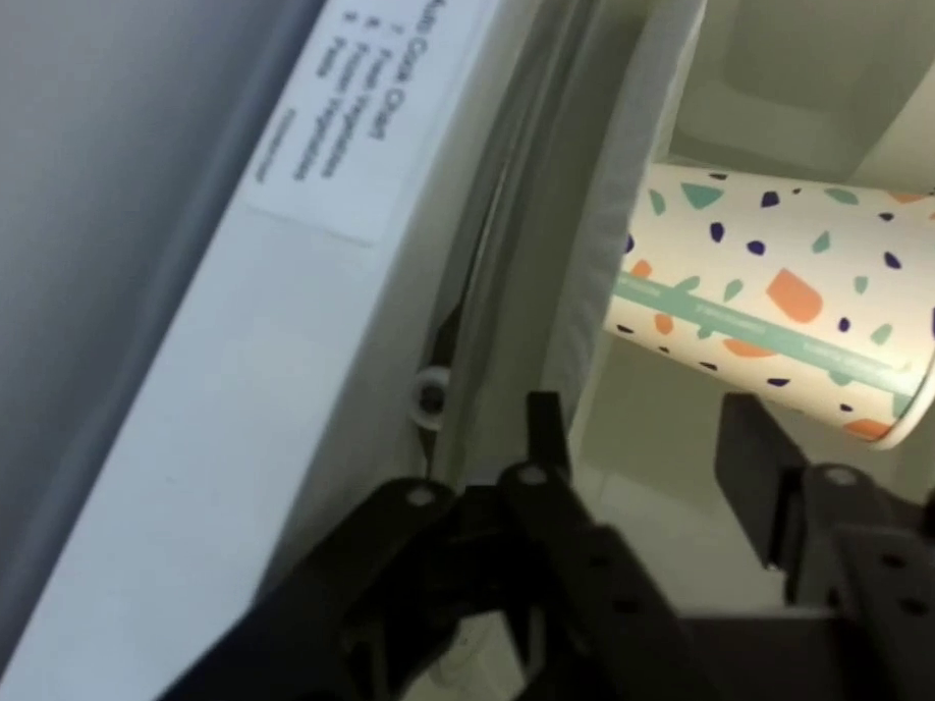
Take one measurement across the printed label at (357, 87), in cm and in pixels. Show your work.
Real size ~ 2.6 cm
Edges: (298, 62), (438, 122)
Size in the image = sqrt((438 - 298)**2 + (122 - 62)**2) = 152 px
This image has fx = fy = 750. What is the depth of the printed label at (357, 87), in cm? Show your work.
Depth = focal length * real size / size in the image = 750 * 2.6 / 152 = 12.8 cm
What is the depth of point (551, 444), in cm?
14.0
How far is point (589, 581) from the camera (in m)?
0.092
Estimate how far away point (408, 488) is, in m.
0.118
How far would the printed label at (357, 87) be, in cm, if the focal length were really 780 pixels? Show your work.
Depth = focal length * real size / size in the image = 780 * 2.6 / 152 = 13.3 cm
